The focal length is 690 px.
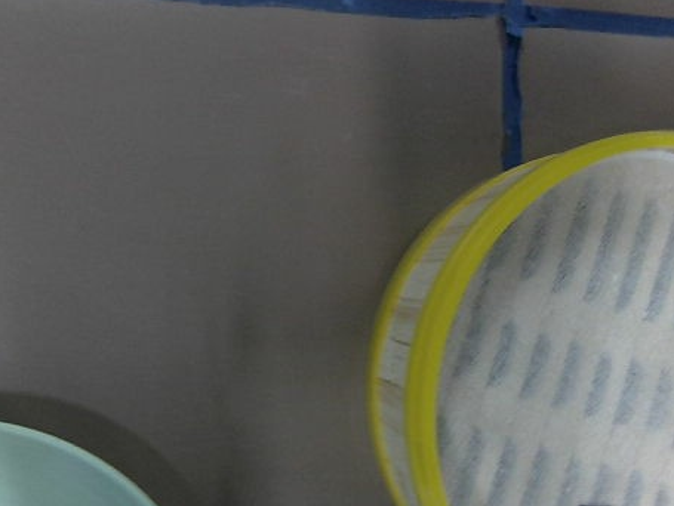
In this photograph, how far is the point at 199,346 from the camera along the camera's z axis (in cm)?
29.3

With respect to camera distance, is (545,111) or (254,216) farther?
(545,111)

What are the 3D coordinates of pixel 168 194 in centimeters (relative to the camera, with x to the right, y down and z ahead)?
(-7.2, -2.5, 29.3)

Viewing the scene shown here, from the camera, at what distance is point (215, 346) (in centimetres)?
29.5

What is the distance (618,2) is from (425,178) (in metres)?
0.13

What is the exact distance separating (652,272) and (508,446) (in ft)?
0.32

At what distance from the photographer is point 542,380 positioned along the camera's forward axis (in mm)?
294

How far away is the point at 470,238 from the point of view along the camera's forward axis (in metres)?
0.25

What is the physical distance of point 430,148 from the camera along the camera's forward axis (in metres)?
0.32

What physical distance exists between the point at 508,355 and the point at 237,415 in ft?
0.39

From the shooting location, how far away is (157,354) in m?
0.29

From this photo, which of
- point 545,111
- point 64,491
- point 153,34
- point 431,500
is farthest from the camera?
point 545,111

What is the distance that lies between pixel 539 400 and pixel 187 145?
186mm

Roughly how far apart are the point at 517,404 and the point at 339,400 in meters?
0.08

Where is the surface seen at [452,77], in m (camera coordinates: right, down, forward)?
(0.053, -0.081, 0.323)

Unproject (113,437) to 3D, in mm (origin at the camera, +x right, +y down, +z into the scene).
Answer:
(-95, 78, 284)

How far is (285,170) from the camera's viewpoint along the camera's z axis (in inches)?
11.99

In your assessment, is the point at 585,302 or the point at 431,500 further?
the point at 585,302

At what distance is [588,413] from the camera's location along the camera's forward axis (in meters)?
0.30

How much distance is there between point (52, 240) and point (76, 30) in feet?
0.29

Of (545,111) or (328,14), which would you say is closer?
(328,14)

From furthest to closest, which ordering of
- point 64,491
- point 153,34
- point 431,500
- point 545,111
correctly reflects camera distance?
point 545,111 > point 153,34 > point 64,491 > point 431,500

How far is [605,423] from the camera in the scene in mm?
297
